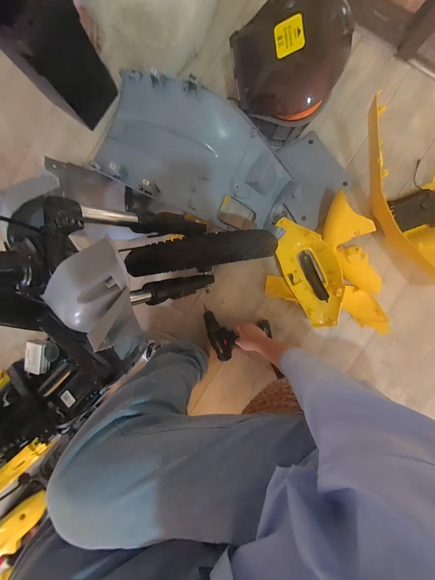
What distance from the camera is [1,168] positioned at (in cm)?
78.2

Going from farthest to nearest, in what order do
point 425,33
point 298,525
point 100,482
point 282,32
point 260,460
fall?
point 425,33 → point 282,32 → point 260,460 → point 100,482 → point 298,525

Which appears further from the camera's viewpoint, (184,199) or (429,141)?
(429,141)

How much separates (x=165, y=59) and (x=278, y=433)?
41.56 inches

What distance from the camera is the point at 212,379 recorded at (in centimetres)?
81.4

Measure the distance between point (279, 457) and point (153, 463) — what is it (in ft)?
0.563

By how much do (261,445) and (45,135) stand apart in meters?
1.073

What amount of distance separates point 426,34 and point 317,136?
407mm

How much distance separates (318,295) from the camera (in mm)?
749

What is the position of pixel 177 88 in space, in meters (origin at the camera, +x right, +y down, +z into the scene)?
(-0.106, -0.535, 0.610)

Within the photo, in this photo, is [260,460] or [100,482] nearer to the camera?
[100,482]

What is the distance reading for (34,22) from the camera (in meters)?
0.476

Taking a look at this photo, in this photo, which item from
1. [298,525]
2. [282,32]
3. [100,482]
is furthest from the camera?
[282,32]

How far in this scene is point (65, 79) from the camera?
2.013 ft

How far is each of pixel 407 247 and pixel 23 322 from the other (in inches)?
35.51

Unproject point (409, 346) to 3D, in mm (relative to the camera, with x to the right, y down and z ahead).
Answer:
(690, 202, 825)

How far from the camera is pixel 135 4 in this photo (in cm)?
67.3

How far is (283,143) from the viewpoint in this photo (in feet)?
2.544

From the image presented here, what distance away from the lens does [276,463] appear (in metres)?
0.316

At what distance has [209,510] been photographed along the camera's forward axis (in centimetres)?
28.7

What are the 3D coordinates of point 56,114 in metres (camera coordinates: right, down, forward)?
(-0.533, -0.583, 0.760)

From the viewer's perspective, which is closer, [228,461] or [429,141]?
[228,461]

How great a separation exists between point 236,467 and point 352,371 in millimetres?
678
